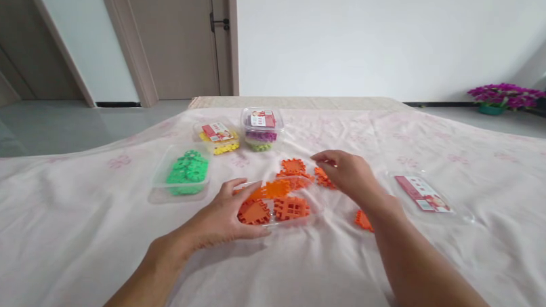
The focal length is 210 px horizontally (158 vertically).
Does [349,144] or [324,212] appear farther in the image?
[349,144]

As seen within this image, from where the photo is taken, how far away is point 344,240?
1.276ft

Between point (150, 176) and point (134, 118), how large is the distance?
5.761 ft

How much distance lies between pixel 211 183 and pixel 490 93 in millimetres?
2835

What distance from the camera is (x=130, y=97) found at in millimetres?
1764

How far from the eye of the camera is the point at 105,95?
175.7 centimetres

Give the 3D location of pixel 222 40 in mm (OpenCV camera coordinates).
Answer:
(-446, -1303, 1627)

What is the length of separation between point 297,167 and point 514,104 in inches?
108.56

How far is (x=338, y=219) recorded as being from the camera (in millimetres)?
422

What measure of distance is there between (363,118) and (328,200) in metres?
0.524

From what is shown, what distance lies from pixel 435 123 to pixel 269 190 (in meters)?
0.790

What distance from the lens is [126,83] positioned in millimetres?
1701

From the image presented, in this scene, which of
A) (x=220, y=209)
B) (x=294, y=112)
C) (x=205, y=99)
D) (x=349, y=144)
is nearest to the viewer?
(x=220, y=209)

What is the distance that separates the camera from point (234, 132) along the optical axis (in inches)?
23.17

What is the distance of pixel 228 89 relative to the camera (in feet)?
6.939

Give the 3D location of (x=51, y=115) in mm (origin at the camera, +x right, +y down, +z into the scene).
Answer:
(-2058, -459, 1816)

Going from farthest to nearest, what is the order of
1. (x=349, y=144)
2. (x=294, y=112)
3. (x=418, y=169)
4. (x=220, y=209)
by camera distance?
(x=294, y=112), (x=349, y=144), (x=418, y=169), (x=220, y=209)

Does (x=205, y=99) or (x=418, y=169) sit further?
(x=205, y=99)

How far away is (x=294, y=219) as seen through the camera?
0.399 m

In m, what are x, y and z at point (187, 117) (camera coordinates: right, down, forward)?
(-0.313, -0.173, 0.748)

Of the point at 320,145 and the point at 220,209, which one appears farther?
the point at 320,145

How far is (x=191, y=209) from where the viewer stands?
16.98 inches

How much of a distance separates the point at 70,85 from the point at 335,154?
8.300 ft
